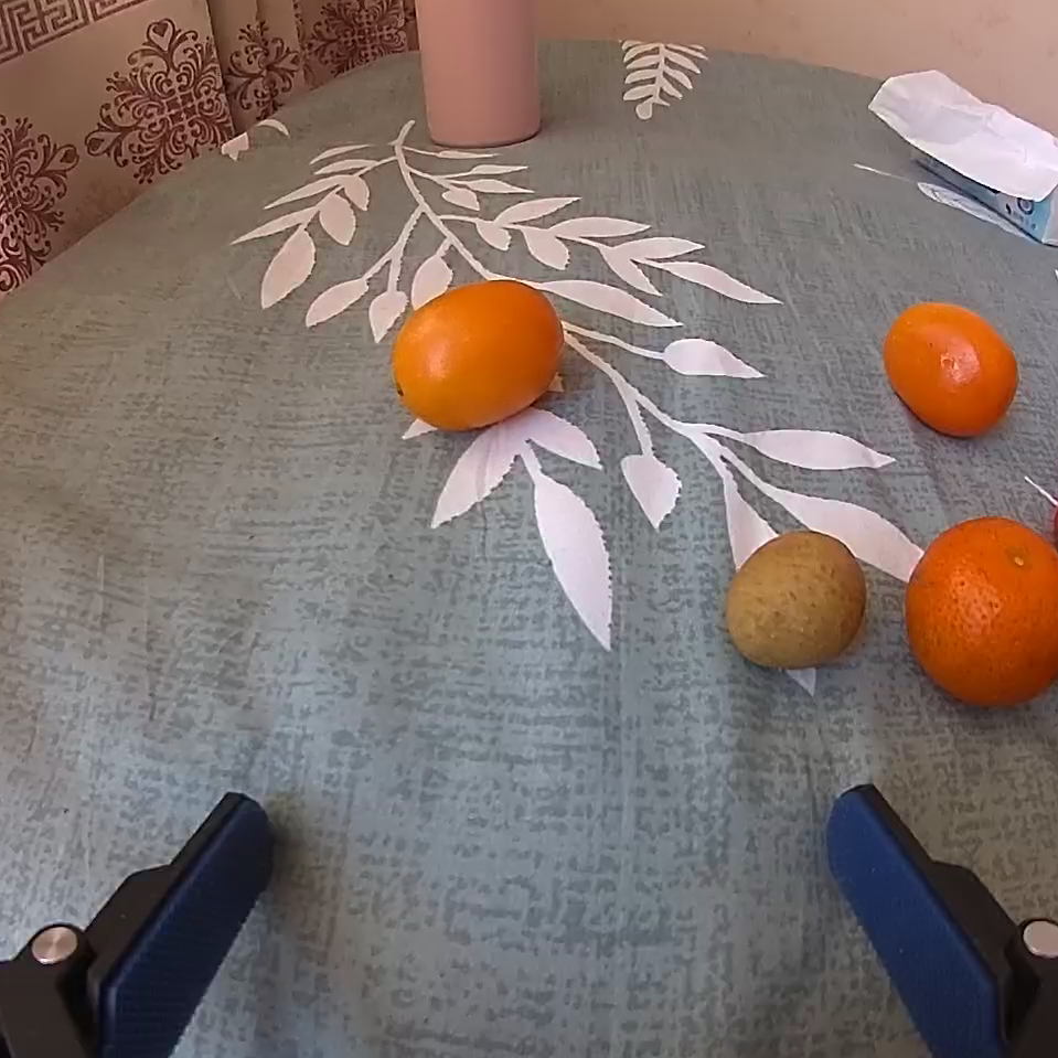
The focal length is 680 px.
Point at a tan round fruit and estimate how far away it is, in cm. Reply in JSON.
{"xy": [797, 598], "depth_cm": 11.7}
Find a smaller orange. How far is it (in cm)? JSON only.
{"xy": [951, 367], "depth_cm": 15.5}
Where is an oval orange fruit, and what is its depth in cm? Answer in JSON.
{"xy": [476, 354], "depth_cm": 15.1}
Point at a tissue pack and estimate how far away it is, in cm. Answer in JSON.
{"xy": [1014, 166], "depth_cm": 24.5}
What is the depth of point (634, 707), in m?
0.124
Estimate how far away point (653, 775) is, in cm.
11.6
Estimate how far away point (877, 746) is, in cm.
11.9
